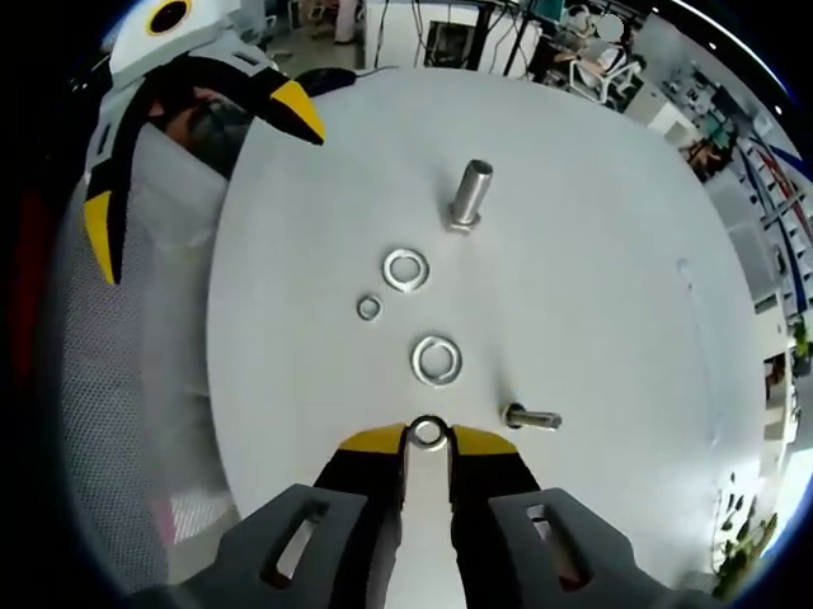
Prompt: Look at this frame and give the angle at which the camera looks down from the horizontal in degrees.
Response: 71

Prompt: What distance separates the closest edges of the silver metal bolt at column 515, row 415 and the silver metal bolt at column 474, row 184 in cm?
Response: 13.4

